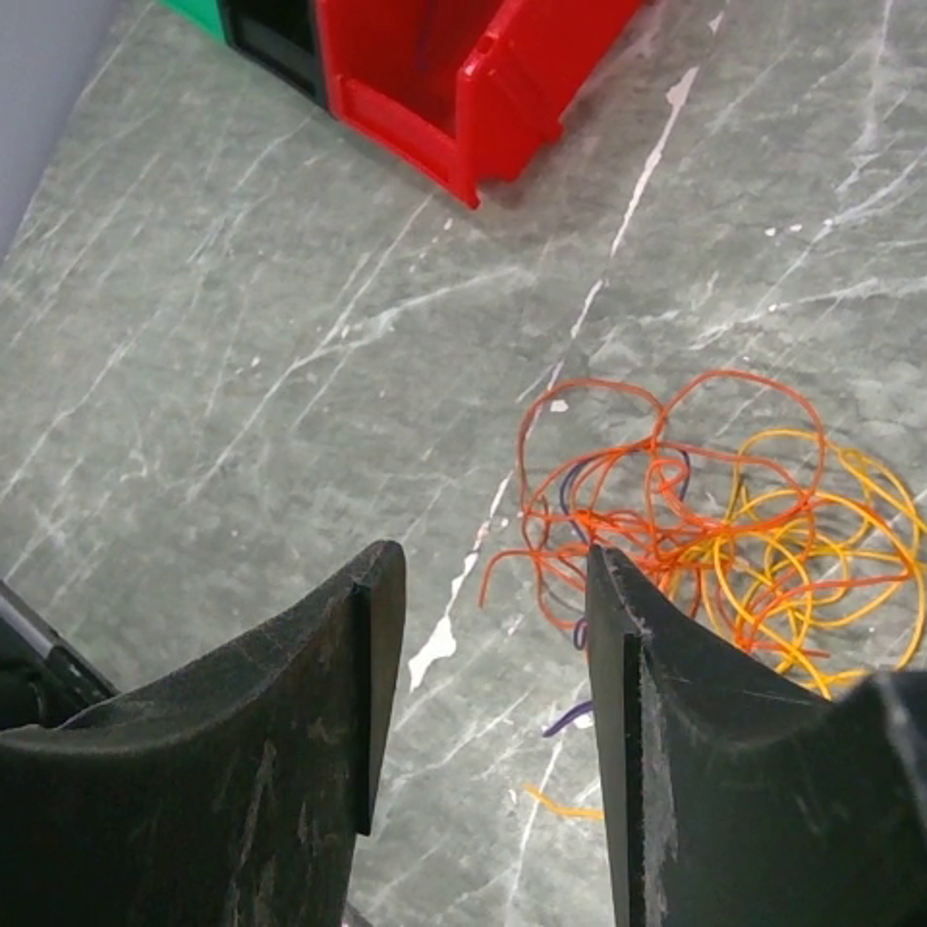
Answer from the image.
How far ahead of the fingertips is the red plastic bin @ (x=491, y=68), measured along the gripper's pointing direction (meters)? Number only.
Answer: 0.290
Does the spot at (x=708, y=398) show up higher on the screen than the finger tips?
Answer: yes
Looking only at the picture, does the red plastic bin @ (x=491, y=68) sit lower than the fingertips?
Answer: no
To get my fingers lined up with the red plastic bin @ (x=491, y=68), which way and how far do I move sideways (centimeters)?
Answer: 1.1 left
